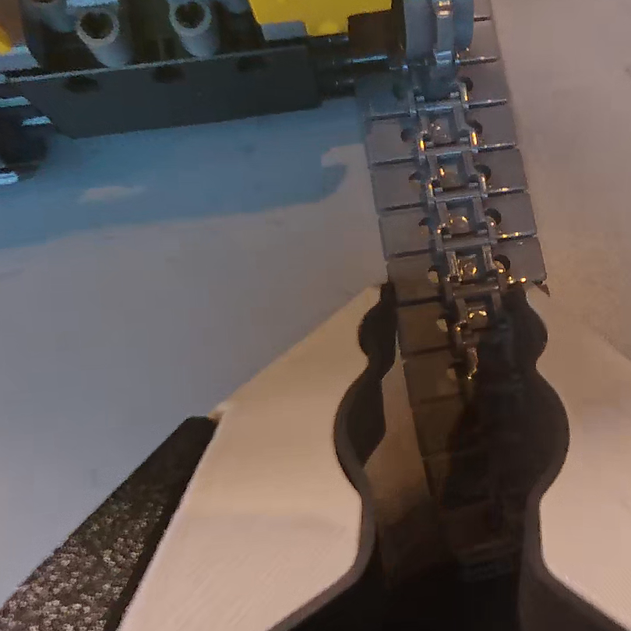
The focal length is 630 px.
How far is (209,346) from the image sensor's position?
0.521ft

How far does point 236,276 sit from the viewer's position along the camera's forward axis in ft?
0.530

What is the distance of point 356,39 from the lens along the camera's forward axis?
0.155 metres

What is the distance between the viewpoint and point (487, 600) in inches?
5.34

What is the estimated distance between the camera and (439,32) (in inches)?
5.18

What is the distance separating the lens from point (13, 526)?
0.509ft
